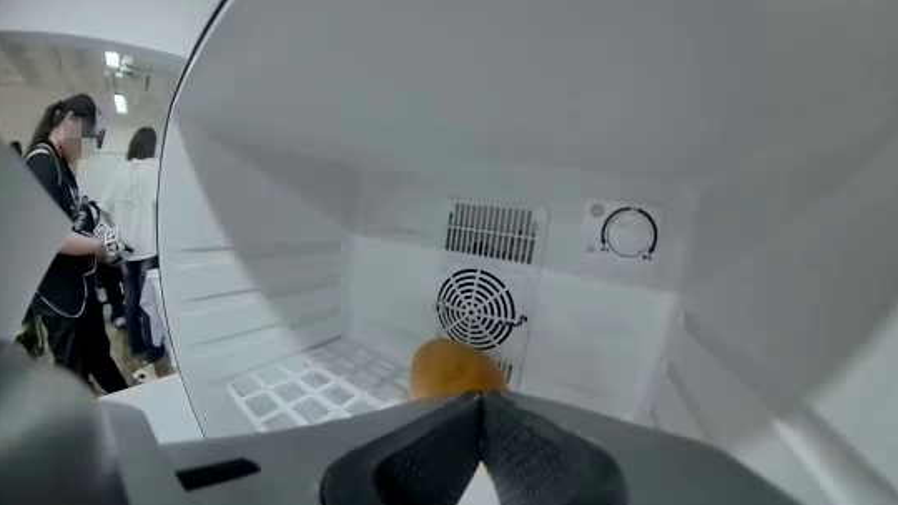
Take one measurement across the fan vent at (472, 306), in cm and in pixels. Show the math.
Physical size: about 8.4 cm
Endpoints: (445, 279), (506, 340)
Apparent size = sqrt((506 - 445)^2 + (340 - 279)^2) = 86 px
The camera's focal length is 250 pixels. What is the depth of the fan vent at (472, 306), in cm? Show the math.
Distance from the camera = focal length * physical size / apparent size = 250 * 8.4 / 86 = 24.4 cm
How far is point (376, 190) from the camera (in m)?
0.28
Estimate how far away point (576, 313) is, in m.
0.21
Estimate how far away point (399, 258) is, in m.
0.28
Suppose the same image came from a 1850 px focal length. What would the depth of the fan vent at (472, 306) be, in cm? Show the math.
Distance from the camera = focal length * physical size / apparent size = 1850 * 8.4 / 86 = 180.7 cm
